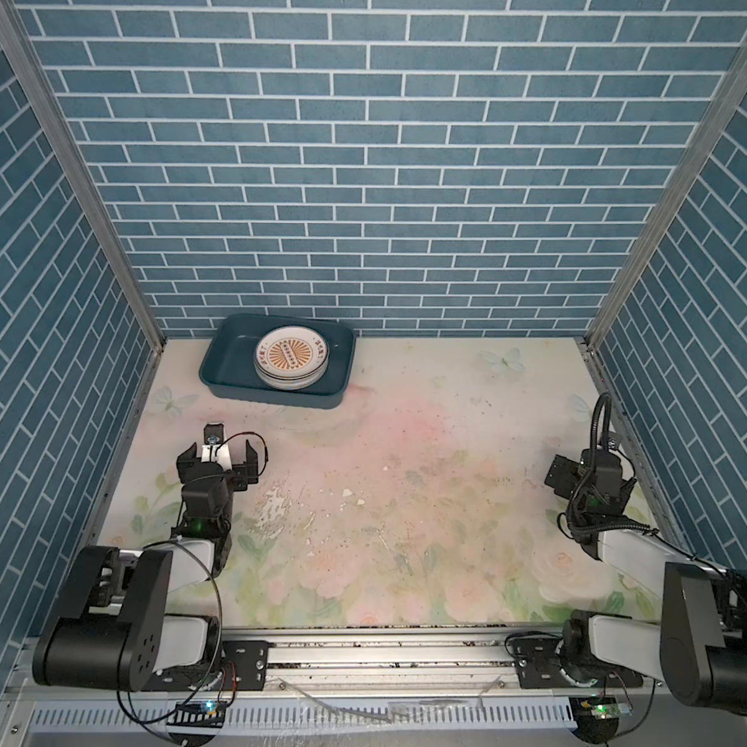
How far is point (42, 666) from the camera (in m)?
0.42
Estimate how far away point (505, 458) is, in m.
1.02
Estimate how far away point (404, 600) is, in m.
0.82
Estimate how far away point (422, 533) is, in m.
0.91
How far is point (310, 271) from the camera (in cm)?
112.1
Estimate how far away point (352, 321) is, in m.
1.25
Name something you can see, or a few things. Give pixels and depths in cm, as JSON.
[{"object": "teal plastic bin", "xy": [230, 376], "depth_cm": 116.3}, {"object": "orange sunburst plate", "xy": [289, 357], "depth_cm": 113.0}]
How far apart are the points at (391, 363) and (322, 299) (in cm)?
24.5
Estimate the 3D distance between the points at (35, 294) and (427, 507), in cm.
83.1
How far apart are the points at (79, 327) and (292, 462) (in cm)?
51.8
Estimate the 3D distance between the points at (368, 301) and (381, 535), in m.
0.59
